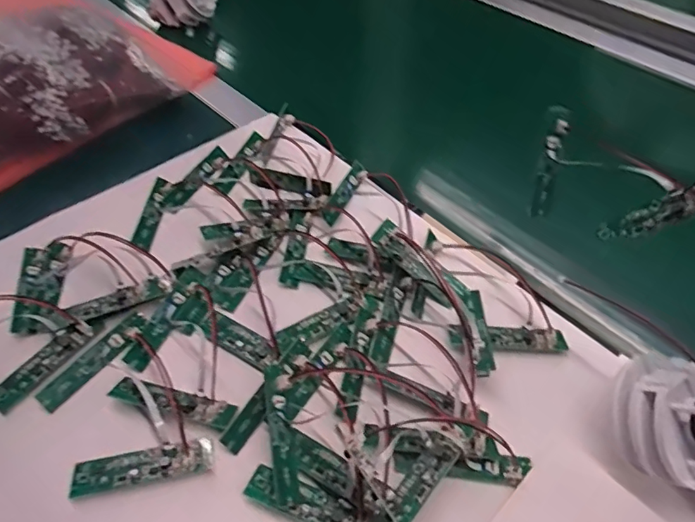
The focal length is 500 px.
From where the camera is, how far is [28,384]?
34.3 cm

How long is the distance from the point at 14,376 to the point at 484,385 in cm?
32.1

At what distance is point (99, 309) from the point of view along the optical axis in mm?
372

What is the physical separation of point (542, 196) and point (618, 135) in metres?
0.931

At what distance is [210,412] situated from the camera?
0.321 m

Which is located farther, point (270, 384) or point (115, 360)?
point (115, 360)

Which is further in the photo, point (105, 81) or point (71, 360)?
point (105, 81)

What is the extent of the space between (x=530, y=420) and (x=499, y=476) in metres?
0.045

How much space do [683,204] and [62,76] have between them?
532 mm

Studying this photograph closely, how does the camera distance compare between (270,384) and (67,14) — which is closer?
(270,384)

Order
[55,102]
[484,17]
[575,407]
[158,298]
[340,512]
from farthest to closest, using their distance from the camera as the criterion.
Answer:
[484,17], [55,102], [158,298], [575,407], [340,512]

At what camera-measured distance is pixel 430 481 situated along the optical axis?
0.924ft

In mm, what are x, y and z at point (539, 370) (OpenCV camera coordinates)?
(130, 74, 340)

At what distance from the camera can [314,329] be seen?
36.8cm

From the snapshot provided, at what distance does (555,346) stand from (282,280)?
20.8 centimetres

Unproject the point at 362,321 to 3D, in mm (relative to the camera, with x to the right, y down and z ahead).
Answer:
(11, 44, 366)

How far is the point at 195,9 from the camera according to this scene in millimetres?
676

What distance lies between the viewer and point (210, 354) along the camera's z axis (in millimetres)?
326

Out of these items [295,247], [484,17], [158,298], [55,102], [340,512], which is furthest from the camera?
[484,17]

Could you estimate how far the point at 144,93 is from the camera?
521mm

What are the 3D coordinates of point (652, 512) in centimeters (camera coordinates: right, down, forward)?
(17.7, 14.6, 29.1)

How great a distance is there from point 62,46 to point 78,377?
349 millimetres

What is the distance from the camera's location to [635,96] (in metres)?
1.104
